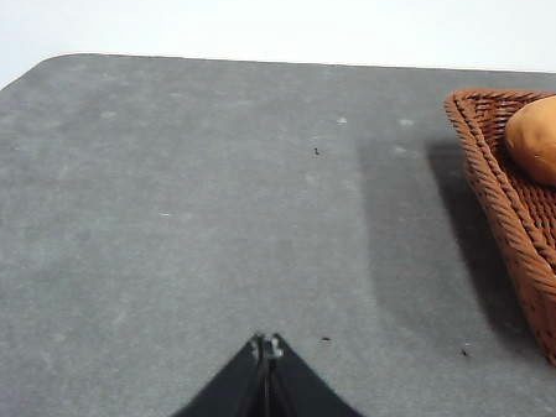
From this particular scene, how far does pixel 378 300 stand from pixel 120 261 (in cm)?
16.2

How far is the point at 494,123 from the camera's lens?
474 mm

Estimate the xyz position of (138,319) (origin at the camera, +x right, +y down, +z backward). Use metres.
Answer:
(-0.078, 0.062, -0.308)

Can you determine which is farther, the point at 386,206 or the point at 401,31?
the point at 401,31

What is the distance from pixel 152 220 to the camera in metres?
0.396

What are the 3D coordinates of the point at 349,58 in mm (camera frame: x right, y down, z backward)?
(93, -194, -747)

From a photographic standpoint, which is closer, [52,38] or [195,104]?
[195,104]

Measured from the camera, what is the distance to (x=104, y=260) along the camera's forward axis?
13.92 inches

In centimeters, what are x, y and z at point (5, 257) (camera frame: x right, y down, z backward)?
(-17.2, 3.1, -35.1)

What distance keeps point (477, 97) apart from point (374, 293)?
0.738 ft

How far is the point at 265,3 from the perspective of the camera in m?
0.710

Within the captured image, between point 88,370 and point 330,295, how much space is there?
14.2 centimetres

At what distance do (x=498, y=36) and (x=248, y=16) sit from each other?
0.319m

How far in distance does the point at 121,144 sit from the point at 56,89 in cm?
18.3

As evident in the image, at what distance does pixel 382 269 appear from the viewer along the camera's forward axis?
1.180 ft

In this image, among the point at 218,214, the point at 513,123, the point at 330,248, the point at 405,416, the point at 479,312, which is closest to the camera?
the point at 405,416

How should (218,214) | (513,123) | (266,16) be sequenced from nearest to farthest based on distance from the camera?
(218,214) → (513,123) → (266,16)

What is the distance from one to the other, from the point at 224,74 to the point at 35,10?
0.249 m

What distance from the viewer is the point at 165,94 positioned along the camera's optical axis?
0.629 metres

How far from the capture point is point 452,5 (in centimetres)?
71.9

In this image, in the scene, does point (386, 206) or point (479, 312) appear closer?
point (479, 312)

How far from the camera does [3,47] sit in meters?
0.730

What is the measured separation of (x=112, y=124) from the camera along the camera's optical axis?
543 millimetres
